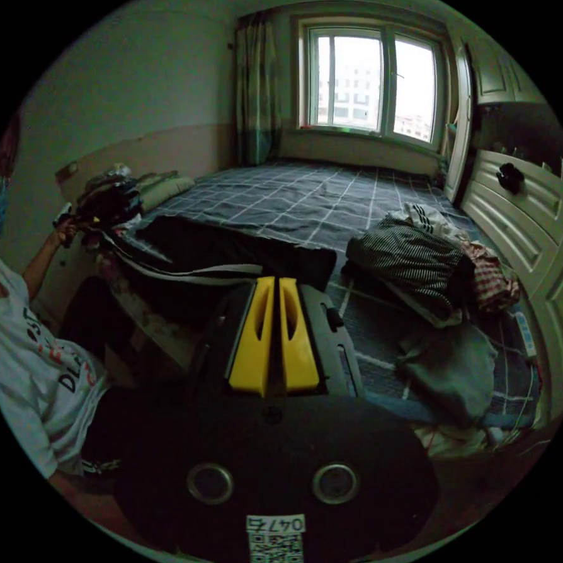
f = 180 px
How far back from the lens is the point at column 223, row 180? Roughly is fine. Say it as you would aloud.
Five feet
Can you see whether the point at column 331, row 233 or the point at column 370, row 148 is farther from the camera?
The point at column 370, row 148
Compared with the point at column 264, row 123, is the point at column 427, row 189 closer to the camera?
Yes
